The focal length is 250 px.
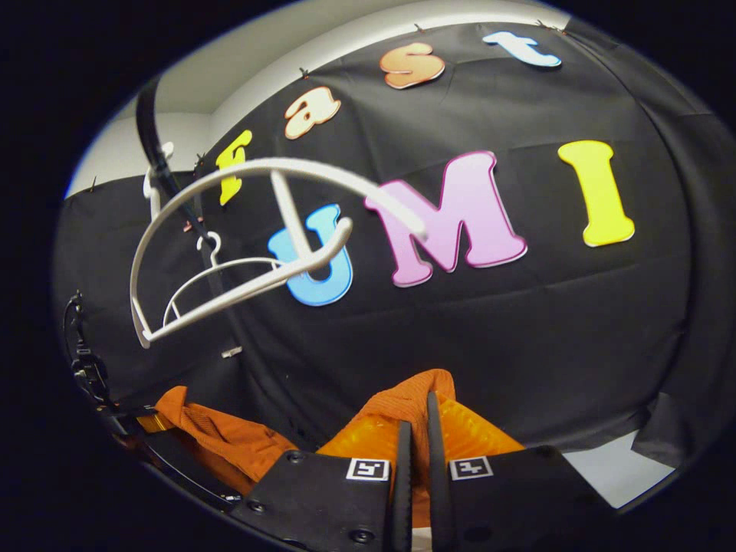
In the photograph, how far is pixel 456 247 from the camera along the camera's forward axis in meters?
0.52

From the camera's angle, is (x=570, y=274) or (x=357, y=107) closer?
(x=570, y=274)

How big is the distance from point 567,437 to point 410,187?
1065 millimetres

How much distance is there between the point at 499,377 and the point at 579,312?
11.28 inches

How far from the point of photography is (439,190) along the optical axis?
0.52 meters

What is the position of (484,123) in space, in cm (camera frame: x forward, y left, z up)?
(43.3, -25.4, 42.6)

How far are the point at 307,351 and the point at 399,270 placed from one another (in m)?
0.49

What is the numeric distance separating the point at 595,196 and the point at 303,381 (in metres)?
1.17

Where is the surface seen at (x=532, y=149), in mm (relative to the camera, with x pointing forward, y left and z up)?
(389, -351, 338)

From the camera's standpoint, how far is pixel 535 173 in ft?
1.30

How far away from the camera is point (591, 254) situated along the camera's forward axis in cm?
36.3

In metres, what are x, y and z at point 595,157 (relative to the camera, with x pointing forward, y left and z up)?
(0.305, -0.494, 0.326)

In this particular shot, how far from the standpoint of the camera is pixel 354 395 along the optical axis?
31.01 inches

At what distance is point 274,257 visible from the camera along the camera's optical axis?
31.32 inches

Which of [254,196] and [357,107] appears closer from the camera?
[357,107]

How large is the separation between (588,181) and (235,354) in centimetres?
140.1

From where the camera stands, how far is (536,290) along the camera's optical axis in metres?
0.44

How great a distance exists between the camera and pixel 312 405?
92.3 cm

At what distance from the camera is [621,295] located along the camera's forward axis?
13.10 inches

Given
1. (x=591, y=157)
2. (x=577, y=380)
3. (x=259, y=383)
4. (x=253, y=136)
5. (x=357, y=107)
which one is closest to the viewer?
(x=591, y=157)

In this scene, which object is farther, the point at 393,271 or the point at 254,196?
the point at 254,196

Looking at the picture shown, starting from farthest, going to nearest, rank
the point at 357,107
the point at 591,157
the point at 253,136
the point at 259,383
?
the point at 259,383
the point at 253,136
the point at 357,107
the point at 591,157

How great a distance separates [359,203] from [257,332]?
71.4 centimetres
